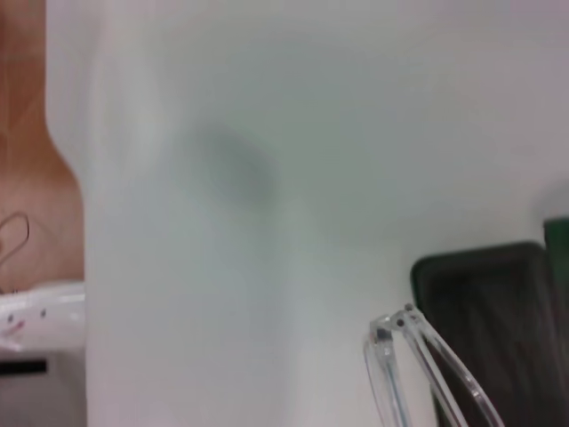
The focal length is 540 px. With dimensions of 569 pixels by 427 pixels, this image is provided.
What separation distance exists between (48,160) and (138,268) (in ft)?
2.850

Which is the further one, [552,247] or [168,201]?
[168,201]

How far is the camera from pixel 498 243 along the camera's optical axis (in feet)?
0.902

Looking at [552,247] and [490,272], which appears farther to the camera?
[490,272]

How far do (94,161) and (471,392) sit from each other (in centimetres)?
23.9

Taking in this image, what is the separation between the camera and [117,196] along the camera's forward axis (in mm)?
311

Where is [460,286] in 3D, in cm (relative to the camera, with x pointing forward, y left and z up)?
(26.6, -8.4, -3.4)

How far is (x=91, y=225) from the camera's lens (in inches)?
12.18

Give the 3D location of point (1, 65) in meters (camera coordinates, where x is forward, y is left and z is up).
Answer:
(1.119, 0.595, 0.311)

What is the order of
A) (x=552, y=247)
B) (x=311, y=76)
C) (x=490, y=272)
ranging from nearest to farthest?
(x=552, y=247) < (x=490, y=272) < (x=311, y=76)

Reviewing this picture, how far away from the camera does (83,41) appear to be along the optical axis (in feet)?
1.101

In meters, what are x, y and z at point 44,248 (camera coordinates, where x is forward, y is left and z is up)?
(1.036, 0.470, -0.062)

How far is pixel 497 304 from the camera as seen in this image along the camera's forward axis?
26.2 centimetres

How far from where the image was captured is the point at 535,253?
0.267 meters

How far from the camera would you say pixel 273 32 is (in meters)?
0.319

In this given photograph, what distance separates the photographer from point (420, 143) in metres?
0.291

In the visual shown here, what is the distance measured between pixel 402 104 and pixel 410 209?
0.059 meters

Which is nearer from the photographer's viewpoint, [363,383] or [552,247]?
[552,247]

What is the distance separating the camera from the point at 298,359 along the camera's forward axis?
0.920 feet

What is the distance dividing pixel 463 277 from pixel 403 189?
0.055 meters

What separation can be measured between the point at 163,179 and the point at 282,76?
91mm

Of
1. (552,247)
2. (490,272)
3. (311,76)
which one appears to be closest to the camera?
(552,247)

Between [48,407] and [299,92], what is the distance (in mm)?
545
